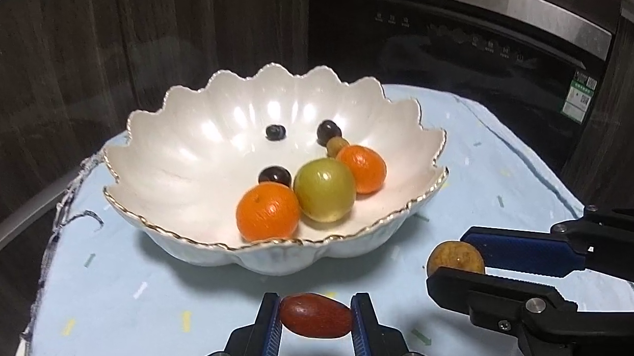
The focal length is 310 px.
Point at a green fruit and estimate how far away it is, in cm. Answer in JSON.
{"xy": [324, 185], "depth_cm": 22.0}
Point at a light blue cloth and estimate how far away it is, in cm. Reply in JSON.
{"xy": [120, 307], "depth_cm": 18.7}
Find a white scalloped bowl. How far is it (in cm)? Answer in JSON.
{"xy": [191, 157], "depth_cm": 29.7}
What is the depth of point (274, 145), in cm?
32.6
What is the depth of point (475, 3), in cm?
37.0
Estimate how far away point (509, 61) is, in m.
0.398
